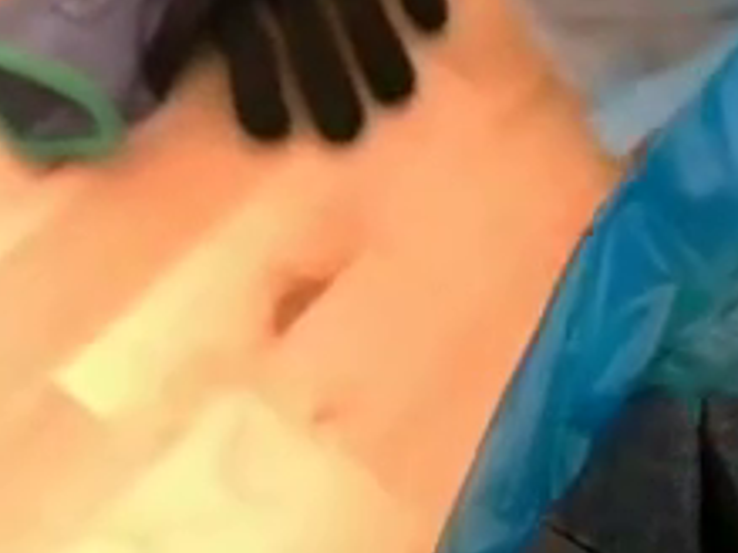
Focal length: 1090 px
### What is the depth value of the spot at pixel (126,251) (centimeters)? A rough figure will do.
Roughly 40 cm.

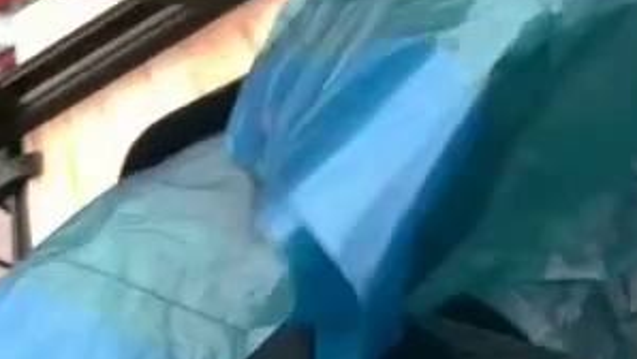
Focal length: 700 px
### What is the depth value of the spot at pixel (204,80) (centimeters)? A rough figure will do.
Roughly 59 cm.

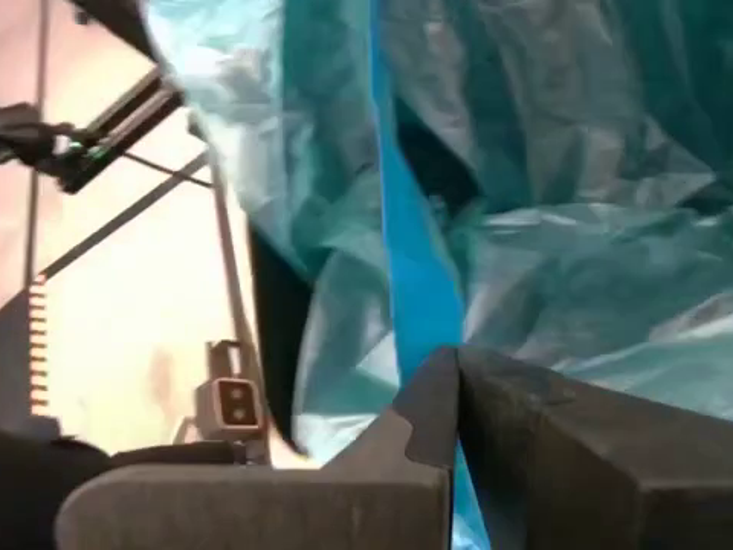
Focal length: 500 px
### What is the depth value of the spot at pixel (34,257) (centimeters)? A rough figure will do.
Roughly 254 cm.

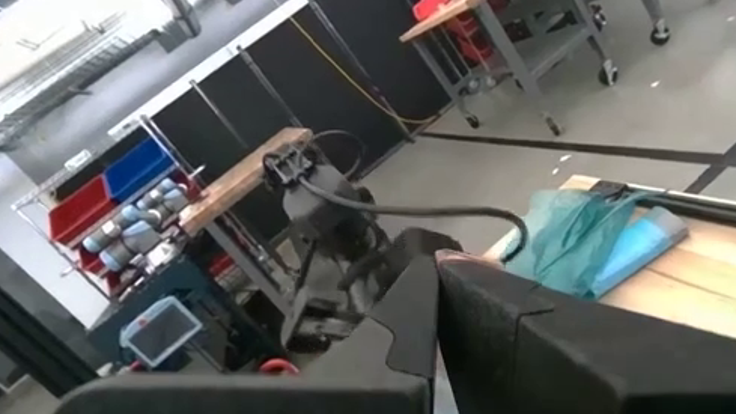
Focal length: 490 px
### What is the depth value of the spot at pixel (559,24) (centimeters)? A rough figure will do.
Roughly 353 cm.

